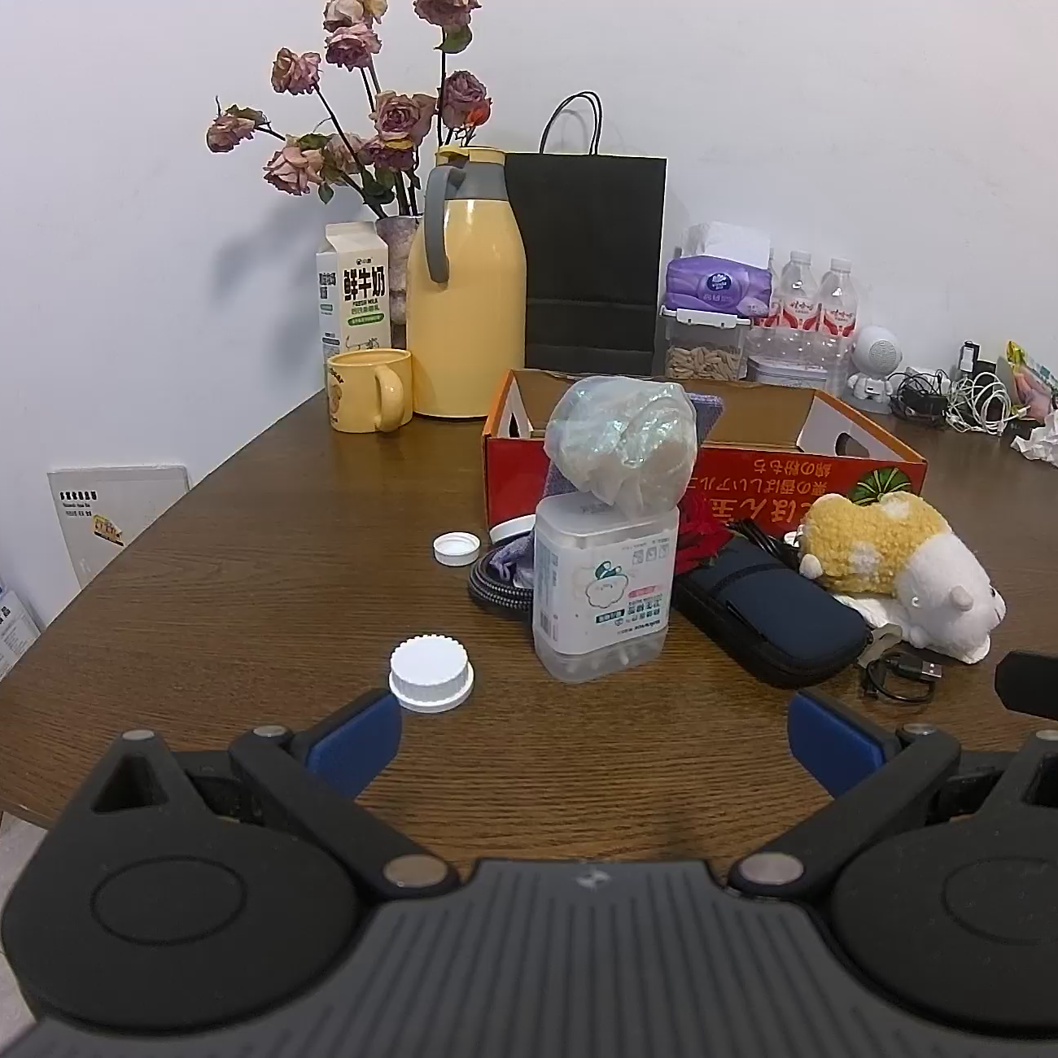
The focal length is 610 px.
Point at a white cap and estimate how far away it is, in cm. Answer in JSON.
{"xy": [430, 664], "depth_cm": 26.8}
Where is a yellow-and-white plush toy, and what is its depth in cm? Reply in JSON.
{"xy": [901, 561], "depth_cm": 32.9}
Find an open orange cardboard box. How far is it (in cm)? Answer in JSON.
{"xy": [859, 468], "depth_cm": 40.6}
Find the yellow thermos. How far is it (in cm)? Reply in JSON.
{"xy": [465, 300], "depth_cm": 60.0}
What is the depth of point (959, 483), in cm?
59.9
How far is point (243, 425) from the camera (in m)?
0.901
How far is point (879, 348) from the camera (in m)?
0.820
